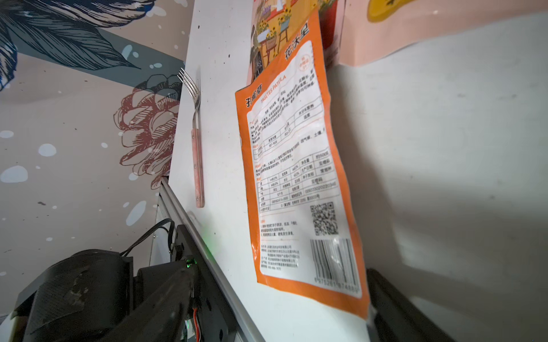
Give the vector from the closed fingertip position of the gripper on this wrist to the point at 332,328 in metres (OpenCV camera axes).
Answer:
(0.032, 0.034, 0.014)

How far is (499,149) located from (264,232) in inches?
5.17

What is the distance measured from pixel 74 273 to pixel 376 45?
0.919 feet

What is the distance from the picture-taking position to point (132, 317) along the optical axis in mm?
68

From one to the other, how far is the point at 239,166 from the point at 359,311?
0.504 ft

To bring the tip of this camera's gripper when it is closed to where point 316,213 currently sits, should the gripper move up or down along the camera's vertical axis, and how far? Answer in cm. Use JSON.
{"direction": "up", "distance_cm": 2.7}

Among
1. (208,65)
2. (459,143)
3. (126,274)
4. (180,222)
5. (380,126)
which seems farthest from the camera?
(180,222)

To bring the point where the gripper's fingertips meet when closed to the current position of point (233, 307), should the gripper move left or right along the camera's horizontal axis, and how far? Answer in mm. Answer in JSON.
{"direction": "left", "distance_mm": 42}

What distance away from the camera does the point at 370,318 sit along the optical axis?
0.093 metres

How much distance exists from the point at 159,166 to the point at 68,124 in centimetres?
17.3

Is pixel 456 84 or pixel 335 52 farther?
pixel 335 52

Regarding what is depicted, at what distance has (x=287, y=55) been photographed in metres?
0.139

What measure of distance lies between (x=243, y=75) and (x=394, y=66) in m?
0.159

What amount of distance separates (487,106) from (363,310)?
90 millimetres

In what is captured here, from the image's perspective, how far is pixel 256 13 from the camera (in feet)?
0.645

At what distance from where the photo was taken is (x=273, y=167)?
146mm

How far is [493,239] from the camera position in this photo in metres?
0.067

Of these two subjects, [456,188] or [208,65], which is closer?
[456,188]

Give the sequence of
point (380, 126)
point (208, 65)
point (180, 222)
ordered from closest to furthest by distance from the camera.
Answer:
point (380, 126) → point (208, 65) → point (180, 222)

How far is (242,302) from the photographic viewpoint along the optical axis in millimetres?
183

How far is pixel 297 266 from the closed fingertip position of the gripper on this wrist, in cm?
2.8

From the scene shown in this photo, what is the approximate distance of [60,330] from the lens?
5.62 inches

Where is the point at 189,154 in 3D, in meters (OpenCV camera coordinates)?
(-0.150, -0.023, 0.336)

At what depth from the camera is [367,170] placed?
10.1 cm

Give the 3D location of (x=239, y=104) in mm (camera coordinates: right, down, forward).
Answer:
(-36, -60, 194)

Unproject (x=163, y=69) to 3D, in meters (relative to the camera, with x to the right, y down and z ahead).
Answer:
(-0.254, -0.213, 0.440)

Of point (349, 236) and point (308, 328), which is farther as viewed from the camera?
point (308, 328)
